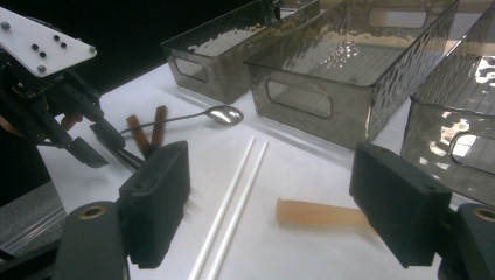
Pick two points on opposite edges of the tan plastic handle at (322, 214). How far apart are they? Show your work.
Real size ≈ 1.5 cm
Opposite edges: (321, 225), (323, 205)
Size in the image = sqrt((323 - 321)^2 + (225 - 205)^2) = 20 px
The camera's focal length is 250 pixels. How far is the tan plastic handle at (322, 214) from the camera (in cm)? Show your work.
Depth = focal length * real size / size in the image = 250 * 1.5 / 20 = 18.8 cm
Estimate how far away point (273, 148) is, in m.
0.288
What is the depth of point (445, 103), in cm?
27.9
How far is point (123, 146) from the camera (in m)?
0.304
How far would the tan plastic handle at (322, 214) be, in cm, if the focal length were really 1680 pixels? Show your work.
Depth = focal length * real size / size in the image = 1680 * 1.5 / 20 = 126.0 cm
